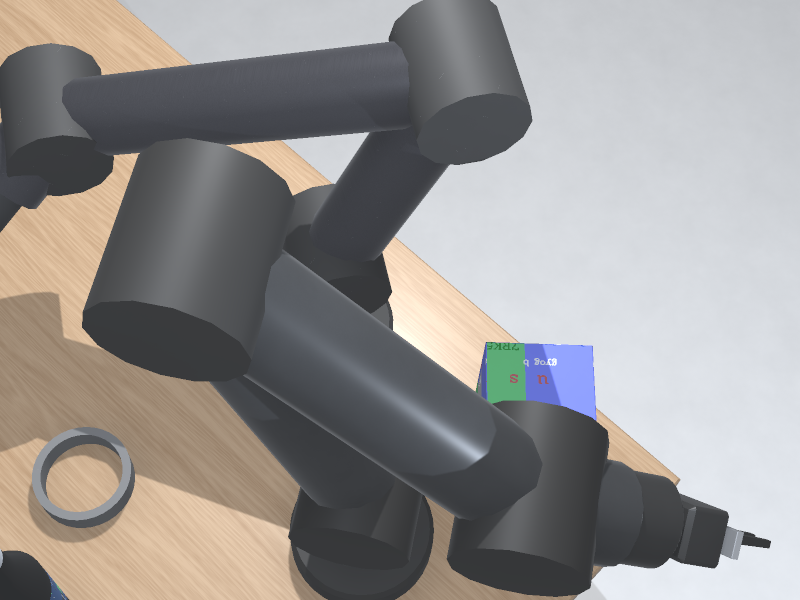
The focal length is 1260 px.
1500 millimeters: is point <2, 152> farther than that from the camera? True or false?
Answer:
False
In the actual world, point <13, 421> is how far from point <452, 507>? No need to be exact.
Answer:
558 millimeters
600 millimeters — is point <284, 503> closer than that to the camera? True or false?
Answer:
False
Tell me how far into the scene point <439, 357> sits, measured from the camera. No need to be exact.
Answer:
1272 millimeters
